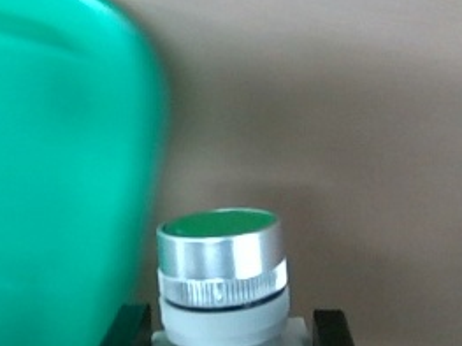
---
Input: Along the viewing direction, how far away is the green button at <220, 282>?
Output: I'd say 13.7 centimetres.
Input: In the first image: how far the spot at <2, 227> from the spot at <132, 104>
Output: They're about 7.1 centimetres apart.
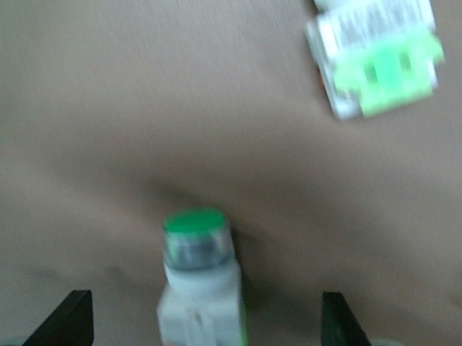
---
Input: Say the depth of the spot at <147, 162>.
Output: It's roughly 16.6 centimetres from the lens.
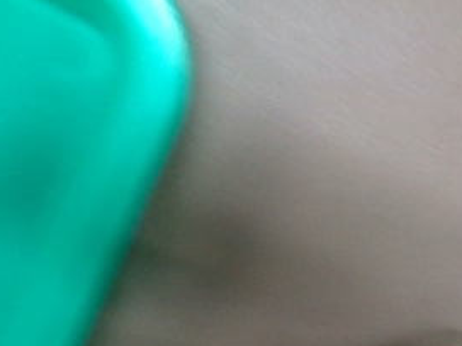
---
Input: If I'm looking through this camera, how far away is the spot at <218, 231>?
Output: The depth is 21.4 centimetres.
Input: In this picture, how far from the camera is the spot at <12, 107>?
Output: The spot at <12, 107> sits about 20.9 centimetres away.
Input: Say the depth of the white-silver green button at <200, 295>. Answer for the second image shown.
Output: Looks like 14.9 centimetres.
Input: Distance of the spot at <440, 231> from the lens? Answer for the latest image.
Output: Estimated at 21.4 centimetres.
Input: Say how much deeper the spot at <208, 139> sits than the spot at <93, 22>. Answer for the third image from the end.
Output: 3.4 centimetres farther.
